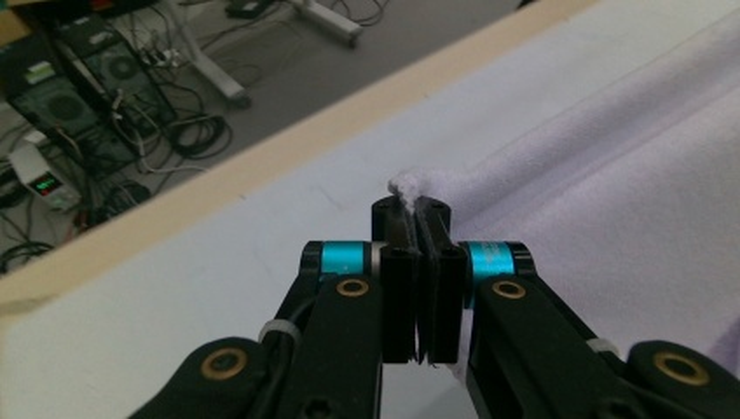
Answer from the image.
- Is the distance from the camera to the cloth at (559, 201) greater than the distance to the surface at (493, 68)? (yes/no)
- No.
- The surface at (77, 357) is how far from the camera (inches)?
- 10.0 in.
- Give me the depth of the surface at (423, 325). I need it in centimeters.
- 8.8 cm.
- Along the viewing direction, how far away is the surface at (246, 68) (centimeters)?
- 166.1 cm.
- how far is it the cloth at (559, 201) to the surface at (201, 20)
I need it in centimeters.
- 226.8 cm.
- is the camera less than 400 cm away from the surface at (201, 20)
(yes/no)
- Yes.
